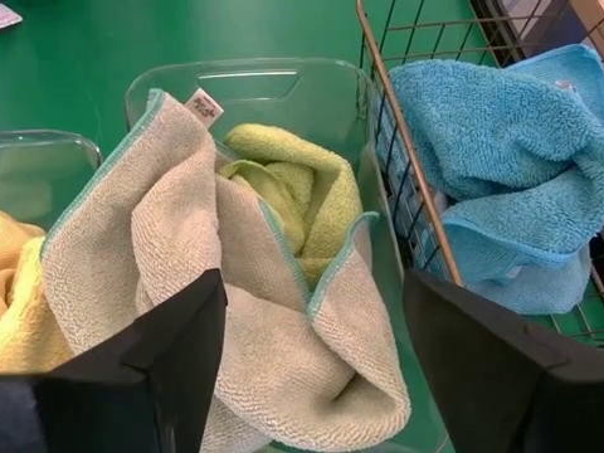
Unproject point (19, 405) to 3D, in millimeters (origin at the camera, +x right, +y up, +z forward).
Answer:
(-24, -15, 33)

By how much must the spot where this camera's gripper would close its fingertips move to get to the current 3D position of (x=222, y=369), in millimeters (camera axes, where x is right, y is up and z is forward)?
(-40, -49, 80)

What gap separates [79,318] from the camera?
0.194 meters

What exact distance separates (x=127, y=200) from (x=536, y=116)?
253 millimetres

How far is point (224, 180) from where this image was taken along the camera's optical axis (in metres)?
0.274

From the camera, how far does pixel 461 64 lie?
281 millimetres

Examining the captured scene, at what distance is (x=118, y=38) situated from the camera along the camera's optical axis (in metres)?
0.430

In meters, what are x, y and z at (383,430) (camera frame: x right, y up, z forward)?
(0.041, -0.104, 0.209)

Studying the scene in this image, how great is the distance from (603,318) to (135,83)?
0.416 metres

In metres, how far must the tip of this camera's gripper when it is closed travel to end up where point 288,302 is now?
0.146

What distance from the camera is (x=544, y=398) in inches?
2.38

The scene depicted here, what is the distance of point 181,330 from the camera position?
70 mm

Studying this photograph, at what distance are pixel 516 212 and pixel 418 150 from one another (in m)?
0.080

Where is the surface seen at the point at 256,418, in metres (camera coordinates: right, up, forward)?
(-0.022, -0.090, 0.189)

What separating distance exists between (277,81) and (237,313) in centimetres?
18.6

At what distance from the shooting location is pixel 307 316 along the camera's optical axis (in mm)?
234

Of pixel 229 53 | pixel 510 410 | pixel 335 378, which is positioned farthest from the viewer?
pixel 229 53

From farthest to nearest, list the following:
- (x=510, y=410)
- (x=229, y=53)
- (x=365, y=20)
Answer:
(x=229, y=53)
(x=365, y=20)
(x=510, y=410)

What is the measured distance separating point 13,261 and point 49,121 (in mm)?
183

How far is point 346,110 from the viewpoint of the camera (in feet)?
1.142

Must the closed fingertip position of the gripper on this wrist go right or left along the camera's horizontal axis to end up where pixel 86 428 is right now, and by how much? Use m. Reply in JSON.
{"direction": "left", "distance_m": 0.025}

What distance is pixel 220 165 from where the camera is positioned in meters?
0.287

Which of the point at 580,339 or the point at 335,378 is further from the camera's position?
the point at 580,339

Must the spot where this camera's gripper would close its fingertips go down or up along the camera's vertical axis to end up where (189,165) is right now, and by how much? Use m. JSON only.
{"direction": "up", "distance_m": 0.057}

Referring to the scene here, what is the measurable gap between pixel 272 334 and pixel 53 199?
0.212 meters

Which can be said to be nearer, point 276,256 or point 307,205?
point 276,256

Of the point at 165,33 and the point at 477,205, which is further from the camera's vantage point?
the point at 165,33
